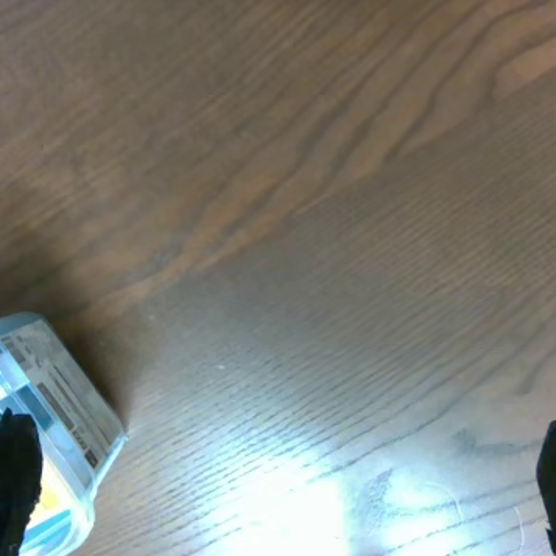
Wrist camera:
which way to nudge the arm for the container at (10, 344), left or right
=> left
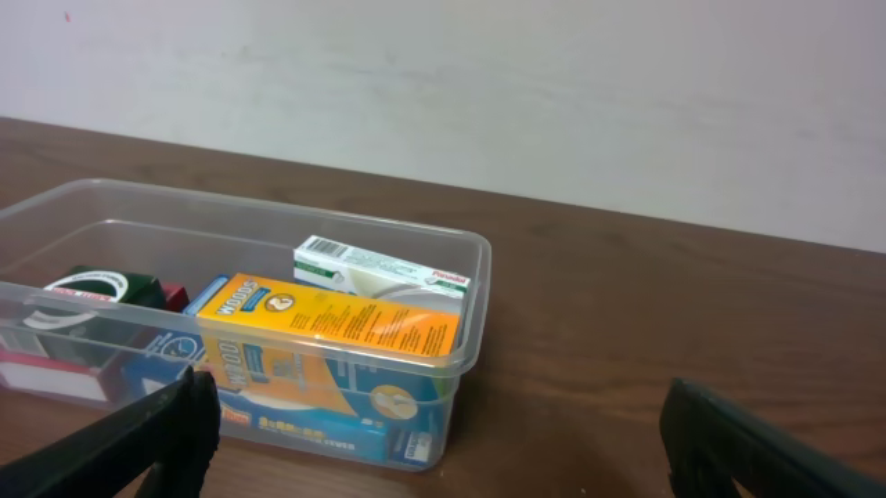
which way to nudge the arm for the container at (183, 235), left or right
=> left
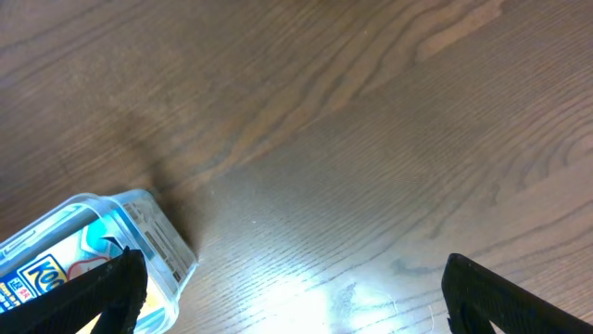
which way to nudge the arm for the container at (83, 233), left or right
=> left
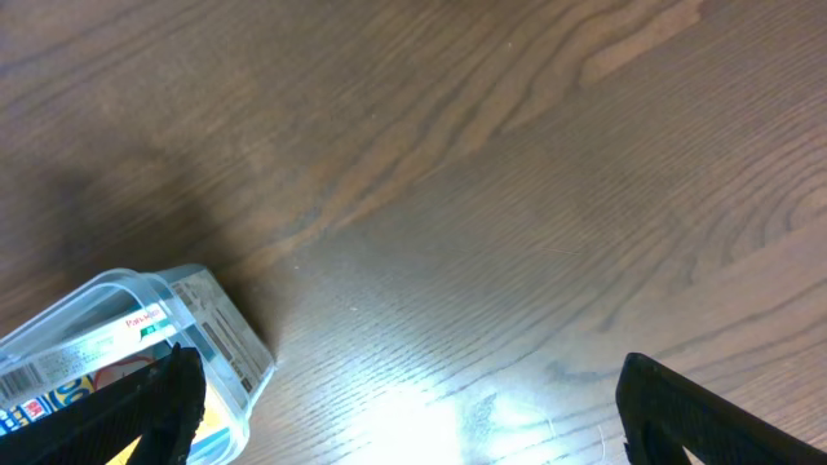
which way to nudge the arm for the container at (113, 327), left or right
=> left
